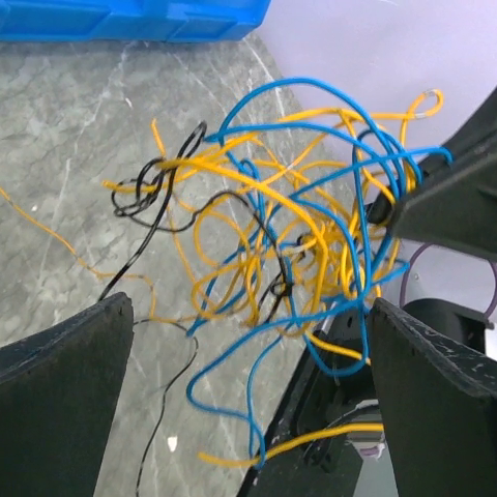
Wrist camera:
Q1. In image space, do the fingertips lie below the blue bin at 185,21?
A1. yes

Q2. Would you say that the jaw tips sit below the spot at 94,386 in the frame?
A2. no

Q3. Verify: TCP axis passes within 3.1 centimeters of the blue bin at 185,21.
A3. no

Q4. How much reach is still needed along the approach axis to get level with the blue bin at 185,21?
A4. roughly 29 centimeters

